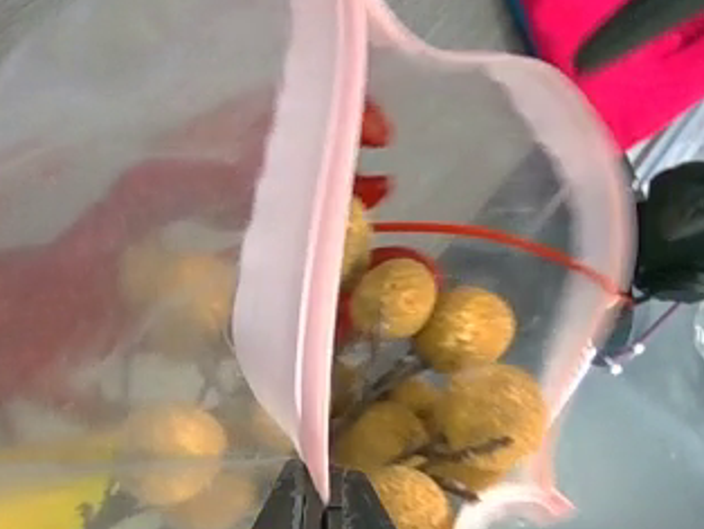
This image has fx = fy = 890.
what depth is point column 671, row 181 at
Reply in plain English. Point column 671, row 181 sits 60.1 cm from the camera.
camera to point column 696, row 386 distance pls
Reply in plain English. Seen from the camera, point column 696, row 386 lies at a depth of 80.3 cm.
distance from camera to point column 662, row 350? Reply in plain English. The camera sees point column 662, row 350 at a depth of 76.9 cm.
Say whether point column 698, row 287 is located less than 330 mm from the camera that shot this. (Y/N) N
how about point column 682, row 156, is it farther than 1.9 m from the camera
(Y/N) N
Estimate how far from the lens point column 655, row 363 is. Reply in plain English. In camera coordinates, point column 655, row 363 has a depth of 76.0 cm.
